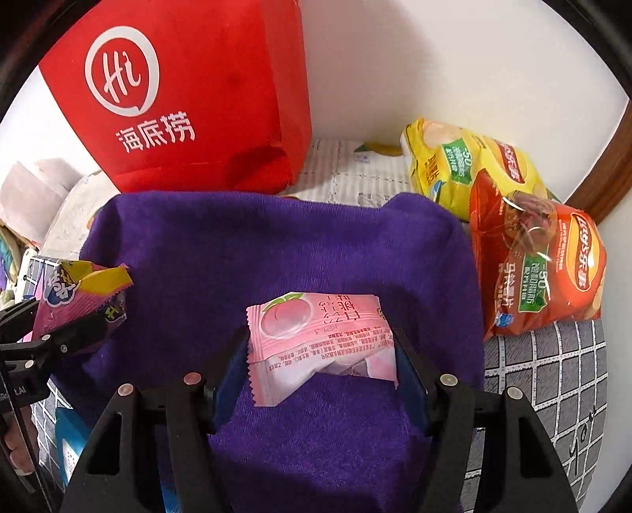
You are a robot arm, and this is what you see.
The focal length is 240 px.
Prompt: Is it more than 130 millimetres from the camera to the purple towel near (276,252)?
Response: yes

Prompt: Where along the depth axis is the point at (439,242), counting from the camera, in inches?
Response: about 5.6 inches

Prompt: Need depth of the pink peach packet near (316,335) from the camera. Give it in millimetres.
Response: about 95 millimetres

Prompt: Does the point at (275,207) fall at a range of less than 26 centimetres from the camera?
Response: yes

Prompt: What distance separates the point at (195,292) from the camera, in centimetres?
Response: about 16.8 centimetres

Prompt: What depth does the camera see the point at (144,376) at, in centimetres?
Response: about 13.8 centimetres

